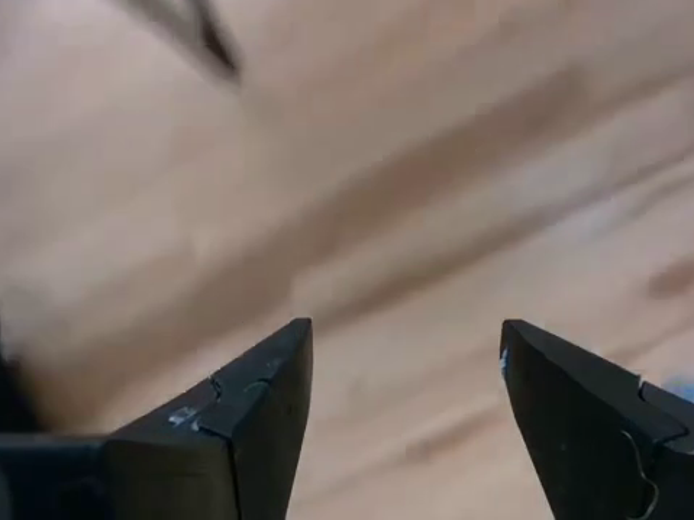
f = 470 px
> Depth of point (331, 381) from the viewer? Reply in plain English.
Roughly 320 mm.
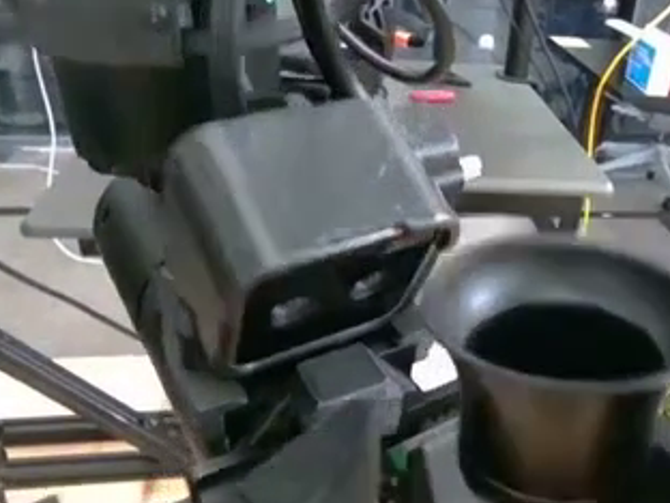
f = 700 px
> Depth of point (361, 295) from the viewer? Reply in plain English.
Roughly 152 mm.
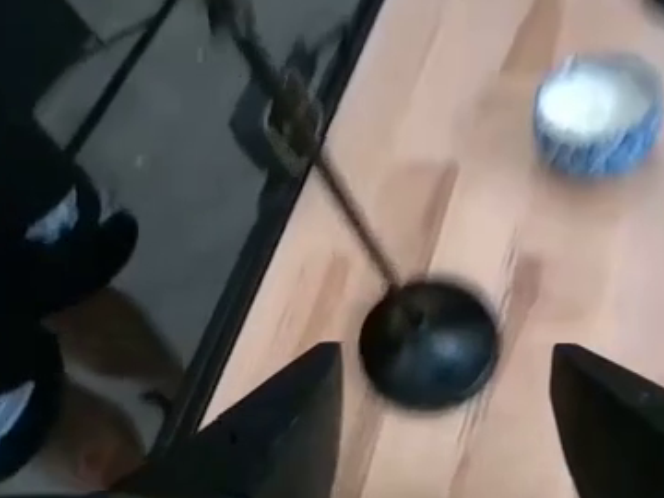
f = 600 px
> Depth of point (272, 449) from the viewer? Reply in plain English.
Roughly 66 mm.
